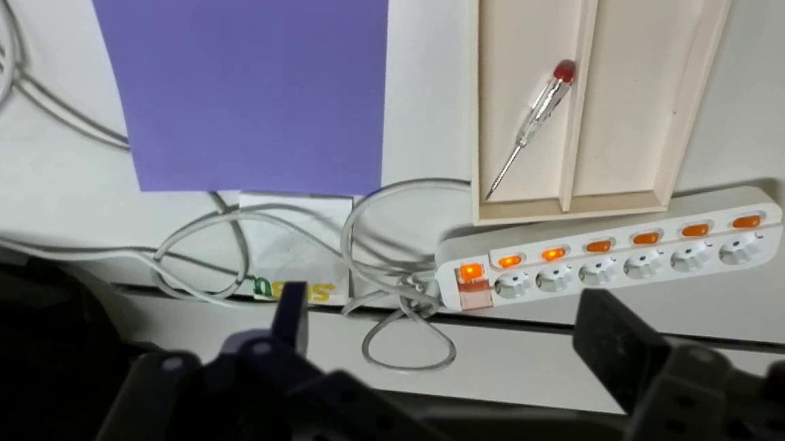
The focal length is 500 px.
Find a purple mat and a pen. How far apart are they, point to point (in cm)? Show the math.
Purple mat: pixel (257, 95), depth ≈ 47.7 cm
Pen: pixel (533, 123), depth ≈ 44.5 cm
Offset in the image plane ≈ 25.4 cm
Depth offset = 47.7 - 44.5 = 3.2 cm
Straight-line distance = √(offset in the image plane² + depth offset²) = √(25.4² + 3.2²) = 25.6 cm
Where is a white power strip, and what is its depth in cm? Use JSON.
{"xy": [610, 262], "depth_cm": 50.3}
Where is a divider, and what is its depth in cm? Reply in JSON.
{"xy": [575, 129], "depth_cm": 43.4}
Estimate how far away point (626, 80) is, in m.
0.42
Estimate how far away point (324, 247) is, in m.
0.56
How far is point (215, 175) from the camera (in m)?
0.53
